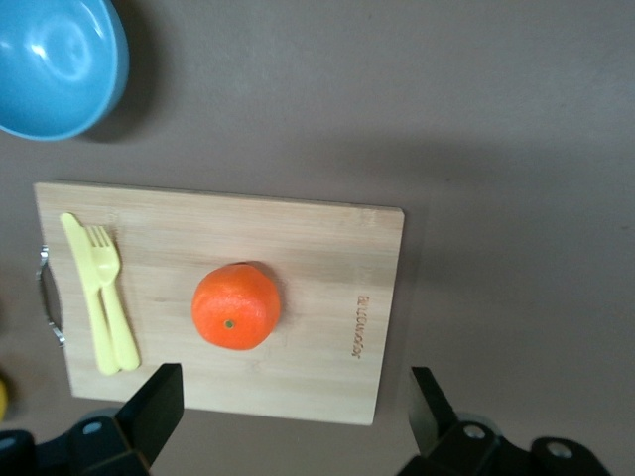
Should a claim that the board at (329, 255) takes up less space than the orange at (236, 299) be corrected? yes
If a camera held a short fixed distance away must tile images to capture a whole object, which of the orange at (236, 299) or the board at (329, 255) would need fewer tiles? the orange
